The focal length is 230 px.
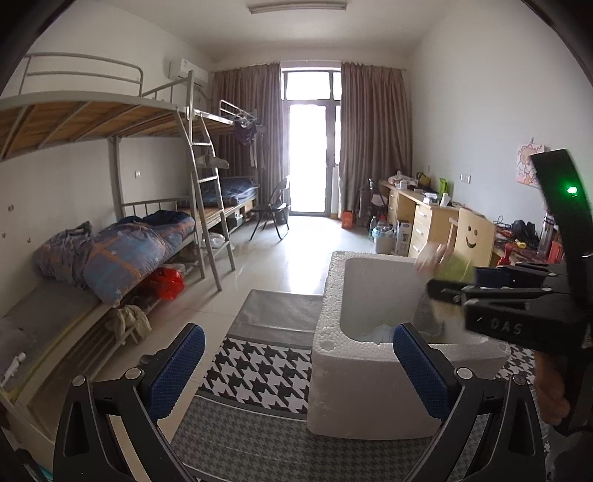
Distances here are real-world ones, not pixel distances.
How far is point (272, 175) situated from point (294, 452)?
363.1cm

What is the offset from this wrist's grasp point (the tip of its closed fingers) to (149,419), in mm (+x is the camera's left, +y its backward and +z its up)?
(43, 87, -12)

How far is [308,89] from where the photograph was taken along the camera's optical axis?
3.015m

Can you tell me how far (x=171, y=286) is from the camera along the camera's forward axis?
1.489 metres

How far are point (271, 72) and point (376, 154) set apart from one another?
219.0 cm

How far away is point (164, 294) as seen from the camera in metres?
1.475

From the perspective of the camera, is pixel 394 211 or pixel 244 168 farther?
pixel 244 168

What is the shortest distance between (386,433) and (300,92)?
4.094 metres

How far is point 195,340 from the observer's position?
9.4cm

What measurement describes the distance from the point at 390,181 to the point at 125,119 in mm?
3027

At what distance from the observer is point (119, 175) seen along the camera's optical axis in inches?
65.35

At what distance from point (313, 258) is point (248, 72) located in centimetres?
325.2

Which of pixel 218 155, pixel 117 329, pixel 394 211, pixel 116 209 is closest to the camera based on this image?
pixel 117 329

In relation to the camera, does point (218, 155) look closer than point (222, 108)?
No

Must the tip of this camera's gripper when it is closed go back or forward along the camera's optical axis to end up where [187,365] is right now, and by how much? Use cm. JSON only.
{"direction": "back", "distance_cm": 4.6}

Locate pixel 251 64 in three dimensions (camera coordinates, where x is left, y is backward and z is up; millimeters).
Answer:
(774, -2714, 3221)

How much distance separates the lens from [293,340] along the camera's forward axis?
14.26 inches

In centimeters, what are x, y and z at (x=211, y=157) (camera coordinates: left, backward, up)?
(72.8, -168.4, 84.5)

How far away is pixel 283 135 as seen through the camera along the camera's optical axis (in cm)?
327.2

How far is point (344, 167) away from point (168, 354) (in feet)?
12.006

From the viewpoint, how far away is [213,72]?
2.763m

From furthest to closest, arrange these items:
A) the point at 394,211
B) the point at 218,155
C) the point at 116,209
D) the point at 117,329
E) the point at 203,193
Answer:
the point at 218,155
the point at 203,193
the point at 394,211
the point at 116,209
the point at 117,329

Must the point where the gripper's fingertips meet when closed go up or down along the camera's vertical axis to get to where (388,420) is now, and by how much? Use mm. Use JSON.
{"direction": "down", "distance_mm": 121}

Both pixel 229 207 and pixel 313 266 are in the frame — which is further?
pixel 229 207

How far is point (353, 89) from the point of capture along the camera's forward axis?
2.791 meters

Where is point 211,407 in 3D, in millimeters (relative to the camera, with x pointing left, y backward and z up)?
(113, -235, -193)

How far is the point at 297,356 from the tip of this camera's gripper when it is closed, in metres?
0.230
